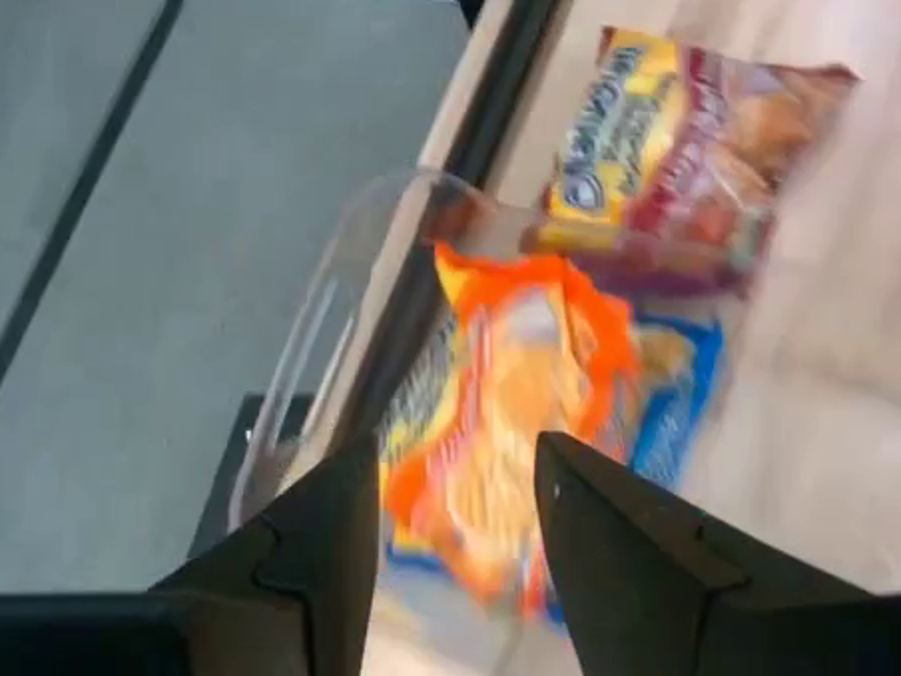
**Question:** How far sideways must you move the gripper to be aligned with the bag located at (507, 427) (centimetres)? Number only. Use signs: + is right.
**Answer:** +2.5

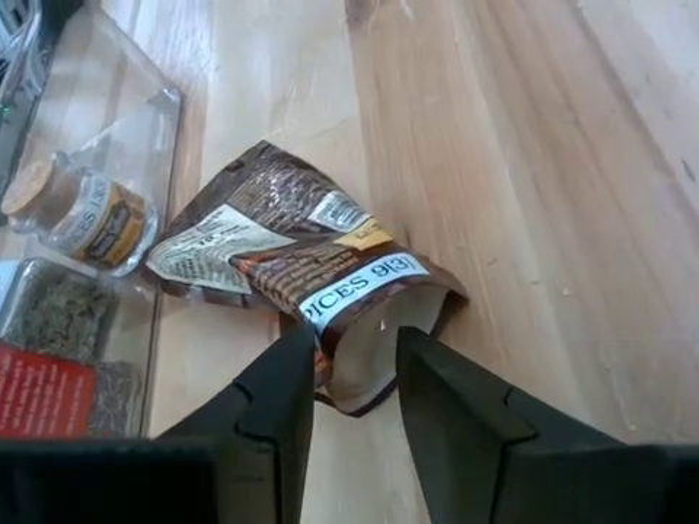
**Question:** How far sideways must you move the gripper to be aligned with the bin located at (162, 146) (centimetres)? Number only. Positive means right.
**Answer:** -9.4

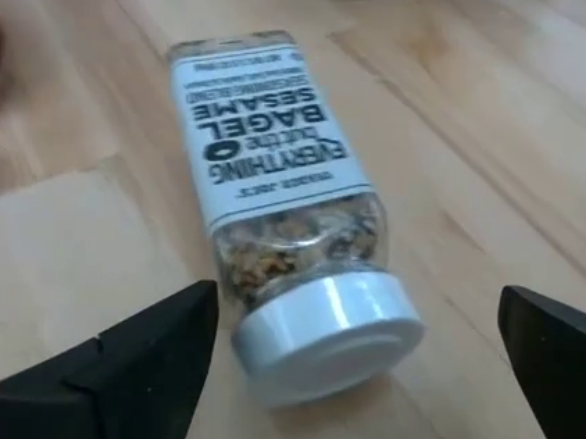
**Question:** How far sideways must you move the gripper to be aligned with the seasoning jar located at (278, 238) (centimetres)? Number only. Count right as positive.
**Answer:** -2.0

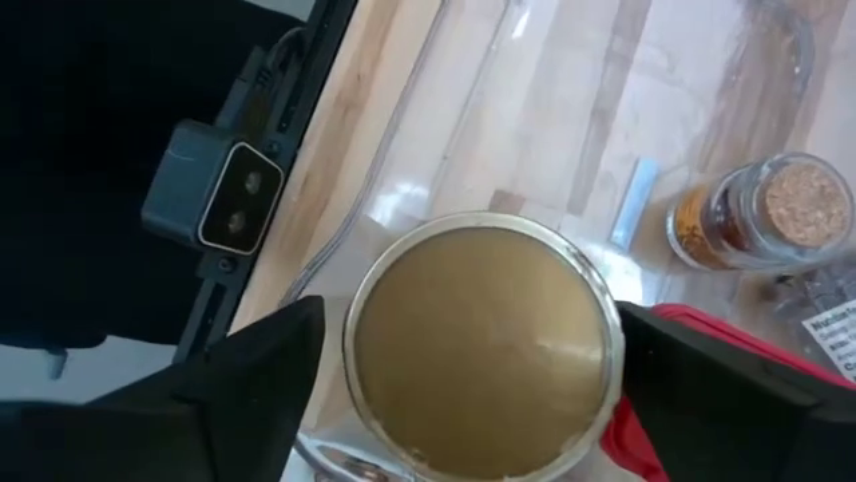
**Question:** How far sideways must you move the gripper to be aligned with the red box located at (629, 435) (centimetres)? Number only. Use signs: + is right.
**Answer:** +4.2

